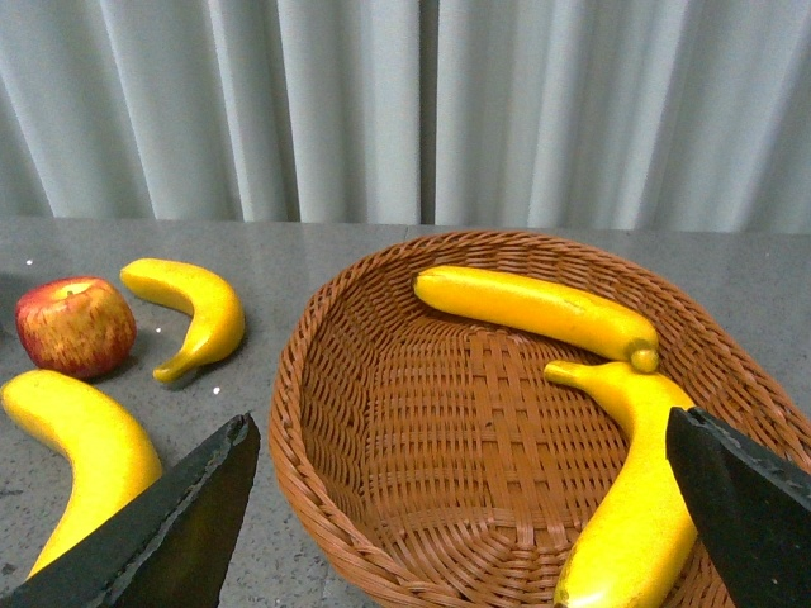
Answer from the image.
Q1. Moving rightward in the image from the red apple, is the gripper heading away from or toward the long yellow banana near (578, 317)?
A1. toward

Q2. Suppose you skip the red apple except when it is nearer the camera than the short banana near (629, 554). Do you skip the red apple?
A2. yes

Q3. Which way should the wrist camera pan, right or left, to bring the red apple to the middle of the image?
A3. left

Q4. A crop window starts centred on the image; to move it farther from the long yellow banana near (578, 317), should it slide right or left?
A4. left

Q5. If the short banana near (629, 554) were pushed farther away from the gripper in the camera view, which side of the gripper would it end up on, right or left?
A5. right

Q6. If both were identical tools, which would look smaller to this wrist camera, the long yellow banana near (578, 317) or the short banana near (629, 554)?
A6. the long yellow banana

